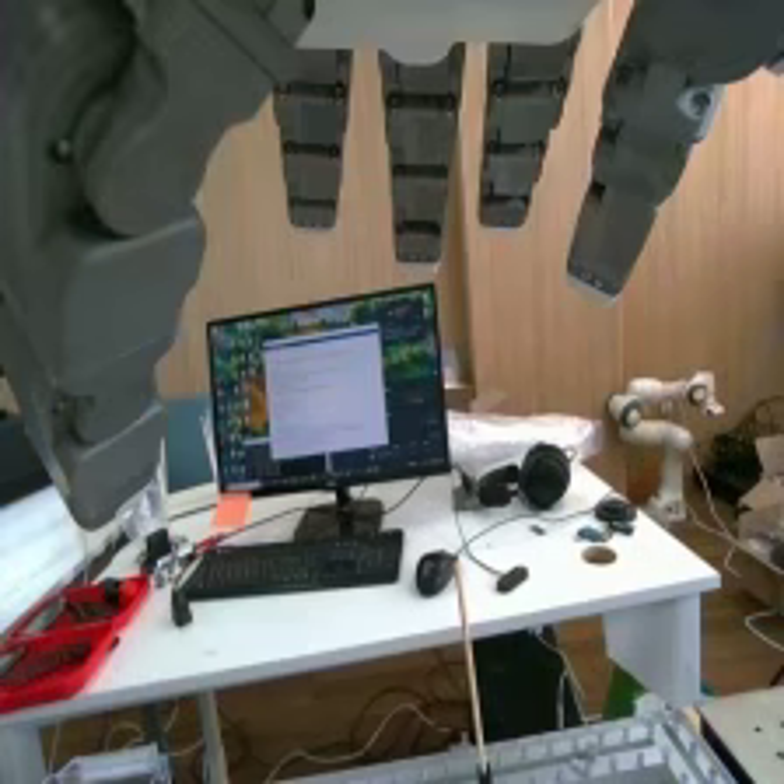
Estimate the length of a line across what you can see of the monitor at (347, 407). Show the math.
True size: about 53.3 cm
Endpoints: (213, 418), (443, 400)
Size in pixels = sqrt((443 - 213)^2 + (418 - 400)^2) = 231 px
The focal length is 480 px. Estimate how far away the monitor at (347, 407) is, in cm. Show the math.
Distance from the camera = focal length * true size / size in pixels = 480 * 53.3 / 231 = 110.8 cm
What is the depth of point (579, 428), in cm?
119.9
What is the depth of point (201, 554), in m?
1.07
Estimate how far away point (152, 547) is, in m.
1.07
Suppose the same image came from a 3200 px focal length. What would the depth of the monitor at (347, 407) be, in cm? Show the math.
Distance from the camera = focal length * true size / size in pixels = 3200 * 53.3 / 231 = 738.4 cm
